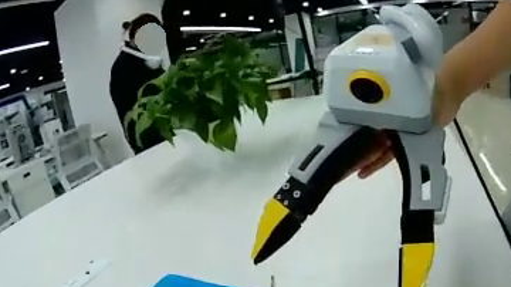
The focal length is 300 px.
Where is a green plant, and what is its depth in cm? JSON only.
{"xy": [200, 97], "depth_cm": 66.4}
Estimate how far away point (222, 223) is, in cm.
50.2
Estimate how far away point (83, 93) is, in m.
2.865
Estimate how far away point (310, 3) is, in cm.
509.0
